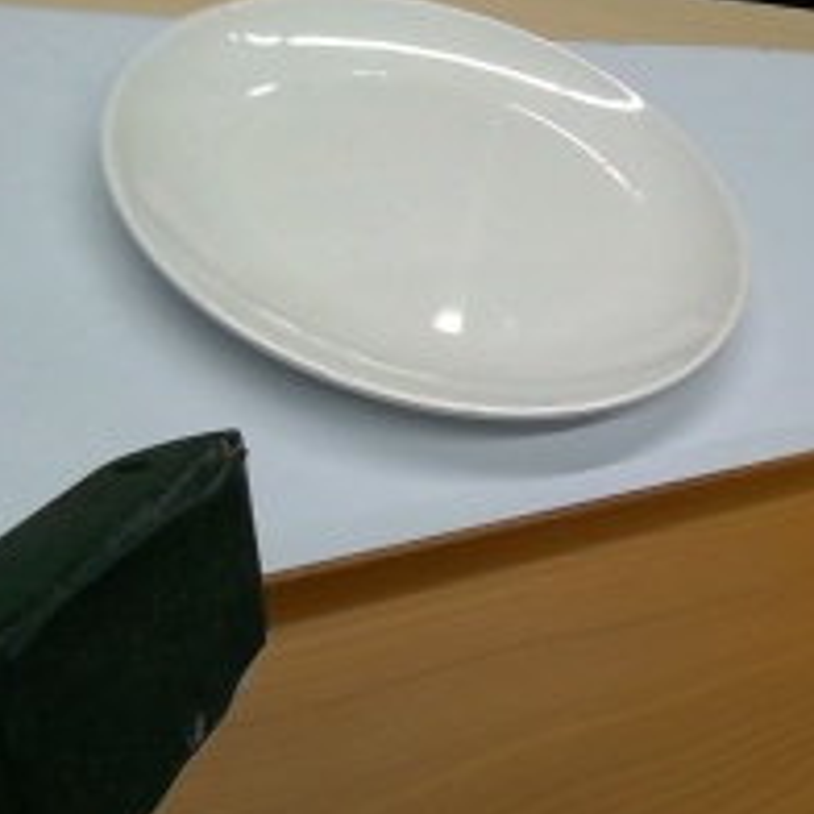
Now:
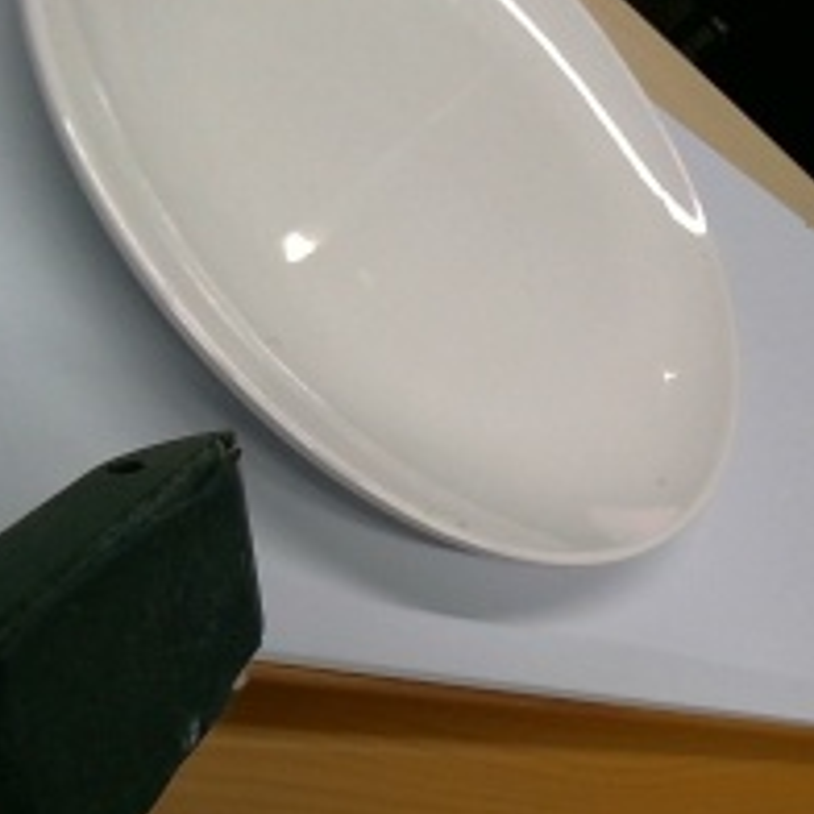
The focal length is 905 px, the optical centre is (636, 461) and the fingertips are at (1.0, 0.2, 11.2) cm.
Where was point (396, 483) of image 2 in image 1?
[492, 398]
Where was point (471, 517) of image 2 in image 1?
[558, 394]
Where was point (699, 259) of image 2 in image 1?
[652, 130]
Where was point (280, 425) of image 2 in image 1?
[389, 395]
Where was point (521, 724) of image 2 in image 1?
[662, 508]
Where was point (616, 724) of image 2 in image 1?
[737, 484]
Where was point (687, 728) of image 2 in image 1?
[800, 464]
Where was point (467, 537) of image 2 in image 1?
[558, 409]
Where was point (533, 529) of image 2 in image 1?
[610, 383]
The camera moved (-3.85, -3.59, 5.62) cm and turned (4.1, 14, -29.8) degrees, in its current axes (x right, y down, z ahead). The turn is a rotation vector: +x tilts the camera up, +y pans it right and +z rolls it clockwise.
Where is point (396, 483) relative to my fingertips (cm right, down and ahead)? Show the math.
Match in image 1: (492, 398)
Lens distortion: small
Corrected for the turn = (492, 398) rotated by (-4.1, -14, 29.8) degrees = (301, 332)
Disparity in y = 332 - 483 = -151 px
Pixels from centre = 332 - 461 = -129 px
Depth = (focal length × move down - pixels from centre × move ahead) / disparity = (905 × (-3.59) - (-129) × 5.62) / (-151) = (-3248.95 - (-724.98)) / (-151) = -2523.97 / (-151) = 16.7 cm
Right of the camera = (x - centre x) × depth / focal length = (396 - 636) × 16.7 / 905 = -4.4 cm
Down from the camera = (y - centre y) × depth / focal length = (483 - 461) × 16.7 / 905 = 0.4 cm
From the fingertips = (right, down, depth) - fingertips = (-4.4, 0.4, 16.7) - (1.0, 0.2, 11.2) = (-5.4, 0.2, 5.5) cm
Would the fingertips close on that exact spot? no
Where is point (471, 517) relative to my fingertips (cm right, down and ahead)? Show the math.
Match in image 1: (558, 394)
Lens distortion: small
Corrected for the turn = (558, 394) rotated by (-4.1, -14, 29.8) degrees = (367, 365)
Disparity in y = 365 - 517 = -152 px
Pixels from centre = 365 - 461 = -96 px
Depth = (focal length × move down - pixels from centre × move ahead) / disparity = (905 × (-3.59) - (-96) × 5.62) / (-152) = (-3248.95 - (-539.52)) / (-152) = -2709.43 / (-152) = 17.8 cm
Right of the camera = (x - centre x) × depth / focal length = (471 - 636) × 17.8 / 905 = -3.2 cm
Down from the camera = (y - centre y) × depth / focal length = (517 - 461) × 17.8 / 905 = 1.1 cm
From the fingertips = (right, down, depth) - fingertips = (-3.2, 1.1, 17.8) - (1.0, 0.2, 11.2) = (-4.2, 0.9, 6.6) cm
Would the fingertips close on that exact spot? no
